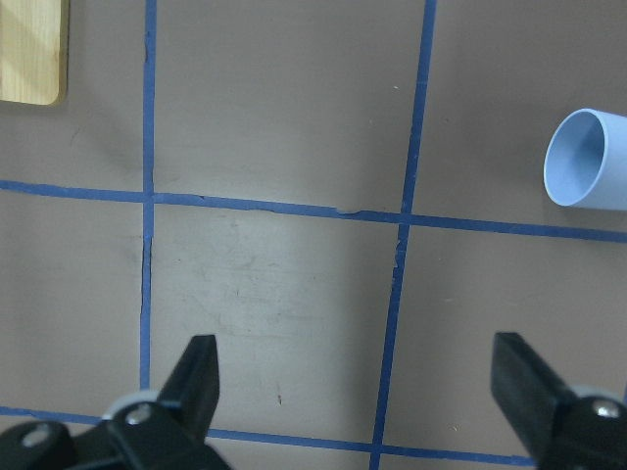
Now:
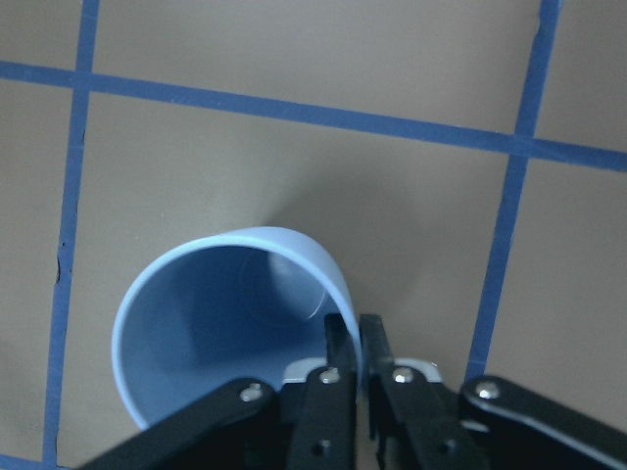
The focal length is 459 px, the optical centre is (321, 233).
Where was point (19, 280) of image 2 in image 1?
[118, 61]
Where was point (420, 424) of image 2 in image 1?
on the gripper
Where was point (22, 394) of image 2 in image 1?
[125, 144]
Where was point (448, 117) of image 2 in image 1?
out of view
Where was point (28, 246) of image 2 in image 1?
[123, 36]
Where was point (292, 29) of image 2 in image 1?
out of view
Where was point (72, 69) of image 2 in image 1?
out of view
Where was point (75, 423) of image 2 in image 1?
[164, 160]
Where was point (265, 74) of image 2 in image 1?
out of view
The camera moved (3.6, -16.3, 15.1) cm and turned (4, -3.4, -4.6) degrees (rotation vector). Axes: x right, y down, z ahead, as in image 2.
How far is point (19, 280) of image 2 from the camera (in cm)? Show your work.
Same point in image 1: (118, 61)
Lens distortion: small
Without the rotation = (118, 61) rotated by (-4, 3.4, 4.6) degrees = (167, 86)
Parallax in y = 86 - 280 = -194 px
Pixels from centre = 86 - 233 = -147 px
Depth = (focal length * move down - pixels from centre * move ahead) / parallax = (459 * (-16.3) - (-147) * 15.1) / (-194) = (-7481.7 - (-2219.7)) / (-194) = -5262 / (-194) = 27.1 cm
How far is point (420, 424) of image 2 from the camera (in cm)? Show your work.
Same point in image 1: it moves with the camera, so can't triangulate
Depth by eye ~ 9.1 cm
